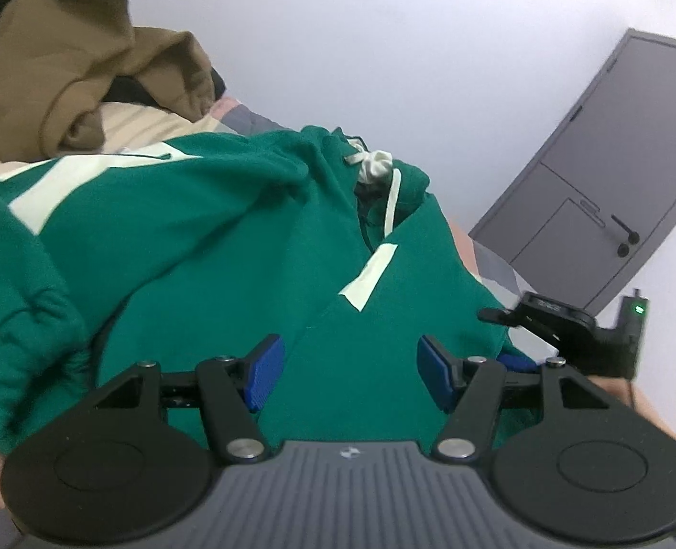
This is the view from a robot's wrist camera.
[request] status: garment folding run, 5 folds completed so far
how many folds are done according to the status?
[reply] 5 folds
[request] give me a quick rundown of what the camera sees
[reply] A green garment with white stripes and a white drawstring is spread out over a patterned cloth, with some brown fabric bunched up behind it. A second black gripper reaches in from the right, and there's a pale wall and a grey door in the background.
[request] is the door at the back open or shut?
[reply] It looks shut.
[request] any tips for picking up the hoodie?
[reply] Pinch a raised fold of the fabric and lift slowly, keeping clear of the drawstring so it doesn't snag.
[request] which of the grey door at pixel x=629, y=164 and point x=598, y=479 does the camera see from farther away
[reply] the grey door at pixel x=629, y=164
